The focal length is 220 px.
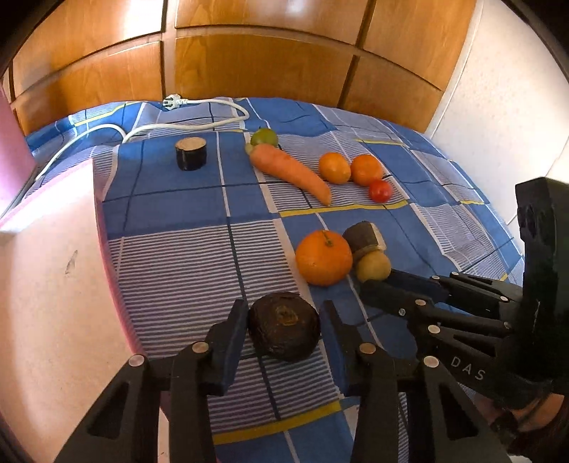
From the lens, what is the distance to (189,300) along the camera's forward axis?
0.13m

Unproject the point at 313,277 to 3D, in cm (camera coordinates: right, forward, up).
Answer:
(1.9, 13.8, -1.9)

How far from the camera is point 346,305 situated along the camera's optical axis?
14.6 centimetres

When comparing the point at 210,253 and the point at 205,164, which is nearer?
the point at 210,253

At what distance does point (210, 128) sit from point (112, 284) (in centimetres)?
22.5

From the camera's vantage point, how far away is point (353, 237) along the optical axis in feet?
0.52

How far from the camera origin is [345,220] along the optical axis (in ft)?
0.66

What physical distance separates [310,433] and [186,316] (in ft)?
0.34

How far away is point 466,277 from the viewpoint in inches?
5.15

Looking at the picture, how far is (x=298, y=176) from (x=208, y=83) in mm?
301

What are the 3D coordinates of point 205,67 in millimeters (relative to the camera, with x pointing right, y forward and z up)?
(-141, 279, 328)

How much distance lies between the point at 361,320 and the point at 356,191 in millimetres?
150

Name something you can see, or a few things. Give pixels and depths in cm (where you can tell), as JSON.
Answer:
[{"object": "dark brown round fruit", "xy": [283, 326], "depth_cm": 10.6}, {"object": "white power cord", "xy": [198, 127]}]

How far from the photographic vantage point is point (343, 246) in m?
0.14

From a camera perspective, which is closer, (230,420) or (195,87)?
(230,420)

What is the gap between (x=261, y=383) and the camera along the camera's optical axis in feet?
0.35

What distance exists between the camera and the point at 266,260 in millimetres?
159

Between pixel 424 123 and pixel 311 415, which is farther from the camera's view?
pixel 424 123
